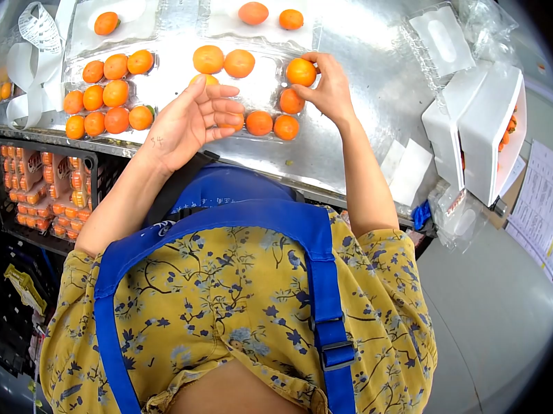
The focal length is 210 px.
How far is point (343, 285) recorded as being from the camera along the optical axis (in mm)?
196

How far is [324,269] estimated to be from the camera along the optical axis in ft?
0.566

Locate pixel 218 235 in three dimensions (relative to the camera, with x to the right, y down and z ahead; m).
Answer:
(-0.054, 0.027, 0.193)

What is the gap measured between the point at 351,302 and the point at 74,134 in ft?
1.696

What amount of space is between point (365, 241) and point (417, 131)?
0.436 meters

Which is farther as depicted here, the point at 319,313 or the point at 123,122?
the point at 123,122

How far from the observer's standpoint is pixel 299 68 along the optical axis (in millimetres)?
299

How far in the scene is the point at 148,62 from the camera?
0.250 meters

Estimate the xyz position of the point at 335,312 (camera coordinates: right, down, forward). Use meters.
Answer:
(0.049, 0.084, 0.152)

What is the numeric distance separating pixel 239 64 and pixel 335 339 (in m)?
0.377

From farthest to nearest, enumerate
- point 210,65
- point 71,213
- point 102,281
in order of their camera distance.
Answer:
1. point 71,213
2. point 210,65
3. point 102,281

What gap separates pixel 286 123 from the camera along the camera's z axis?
0.374 metres

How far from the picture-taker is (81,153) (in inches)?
11.11

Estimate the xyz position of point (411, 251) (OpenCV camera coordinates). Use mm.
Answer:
(198, 63, 260)

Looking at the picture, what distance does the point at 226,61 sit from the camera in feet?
0.933

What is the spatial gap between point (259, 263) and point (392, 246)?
19.7 cm

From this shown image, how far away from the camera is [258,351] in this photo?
146 mm

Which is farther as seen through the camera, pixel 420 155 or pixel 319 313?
pixel 420 155

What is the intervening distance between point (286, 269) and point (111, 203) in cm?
21.6

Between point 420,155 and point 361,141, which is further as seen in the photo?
point 420,155

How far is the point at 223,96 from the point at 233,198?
13.2 centimetres

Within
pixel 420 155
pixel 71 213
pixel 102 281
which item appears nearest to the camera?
pixel 102 281

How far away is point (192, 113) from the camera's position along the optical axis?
23.3 centimetres
